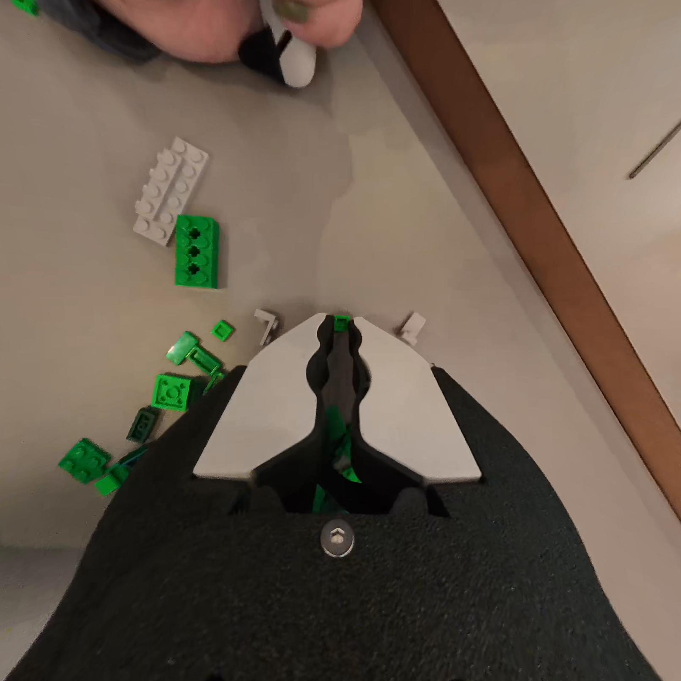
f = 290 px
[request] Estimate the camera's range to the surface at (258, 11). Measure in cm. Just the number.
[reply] 11.1
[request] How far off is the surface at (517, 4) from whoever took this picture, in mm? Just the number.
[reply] 115
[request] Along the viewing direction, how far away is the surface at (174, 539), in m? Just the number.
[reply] 0.052
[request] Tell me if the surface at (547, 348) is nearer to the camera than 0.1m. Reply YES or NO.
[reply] NO
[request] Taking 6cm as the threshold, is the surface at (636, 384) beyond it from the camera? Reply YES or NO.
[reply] YES
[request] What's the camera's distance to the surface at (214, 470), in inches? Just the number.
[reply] 2.5
